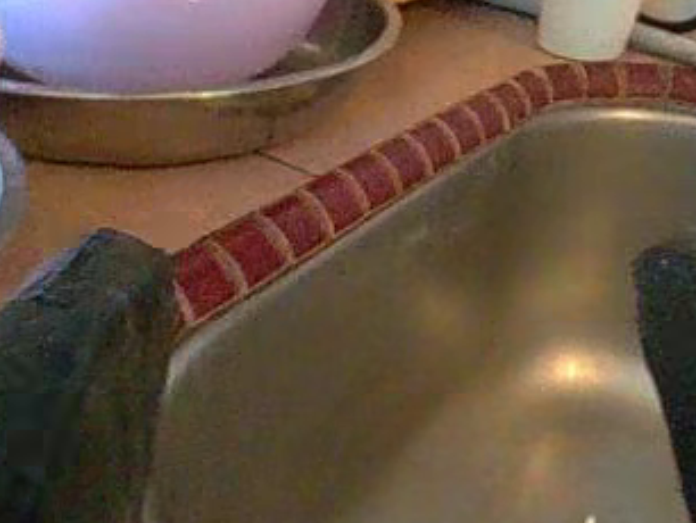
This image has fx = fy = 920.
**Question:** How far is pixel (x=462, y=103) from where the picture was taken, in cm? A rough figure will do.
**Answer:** 33 centimeters

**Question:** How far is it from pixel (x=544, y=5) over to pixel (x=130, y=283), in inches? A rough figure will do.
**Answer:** 13 inches

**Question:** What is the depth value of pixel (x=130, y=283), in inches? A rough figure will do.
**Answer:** 3 inches

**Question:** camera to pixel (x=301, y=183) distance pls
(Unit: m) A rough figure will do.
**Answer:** 0.27 meters

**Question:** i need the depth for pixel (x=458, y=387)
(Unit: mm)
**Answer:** 375 millimeters

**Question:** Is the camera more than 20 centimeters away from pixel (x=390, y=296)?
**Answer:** yep

